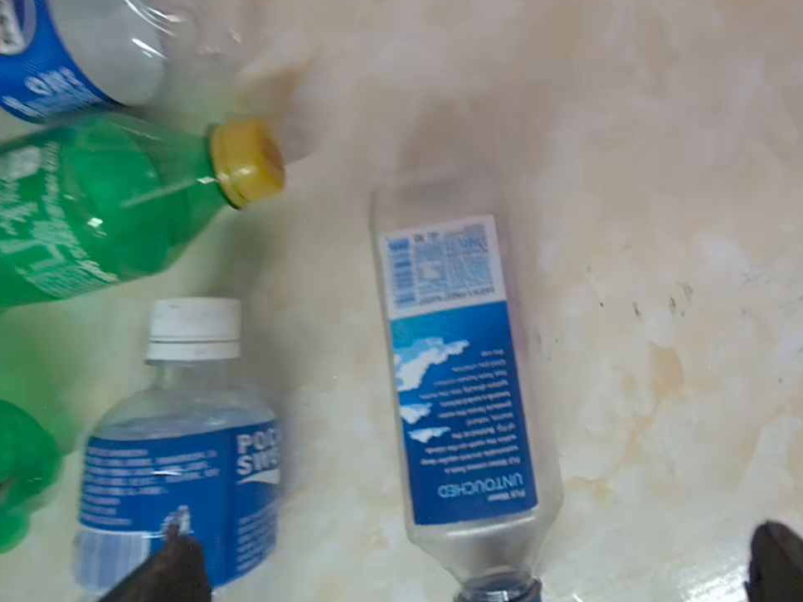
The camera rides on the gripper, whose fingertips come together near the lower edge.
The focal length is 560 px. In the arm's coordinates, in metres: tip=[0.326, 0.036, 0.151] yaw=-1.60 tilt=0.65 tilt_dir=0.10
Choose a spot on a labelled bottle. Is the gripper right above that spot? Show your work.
Labelled bottle: at (479, 466)
Going straight down, the gripper lands at: (495, 459)
Error right in the picture ≈ -0.005 m
Error up in the picture ≈ -0.002 m
Picture right, in the arm's axes = (cos(yaw), sin(yaw)) = (cos(-1.60), sin(-1.60)) = (-0.029, -1.000)
Picture up, in the arm's axes = (-sin(yaw), cos(yaw)) = (1.000, -0.029)
Move = error right · picture right + error up · picture up = -0.005 · (-0.029, -1.000) + (-0.002) · (1.000, -0.029) = (-0.002, 0.005) m
New position = tip + move = (0.326, 0.036) + (-0.002, 0.005) = (0.324, 0.041) m
Length of the move = √((-0.002)² + 0.005²) = 0.005 m
Lined up (within 0.02 m)? 0.005 < 0.02, so yes
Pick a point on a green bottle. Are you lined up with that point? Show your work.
Green bottle: at (76, 207)
Going straight down, the gripper lands at: (495, 459)
Error right in the picture ≈ -0.142 m
Error up in the picture ≈ 0.078 m
Picture right, in the arm's axes = (cos(yaw), sin(yaw)) = (cos(-1.60), sin(-1.60)) = (-0.029, -1.000)
Picture up, in the arm's axes = (-sin(yaw), cos(yaw)) = (1.000, -0.029)
Move = error right · picture right + error up · picture up = -0.142 · (-0.029, -1.000) + 0.078 · (1.000, -0.029) = (0.082, 0.140) m
New position = tip + move = (0.326, 0.036) + (0.082, 0.140) = (0.408, 0.176) m
Length of the move = √(0.082² + 0.140²) = 0.162 m
Lined up (within 0.02 m)? 0.162 ≥ 0.02, so no
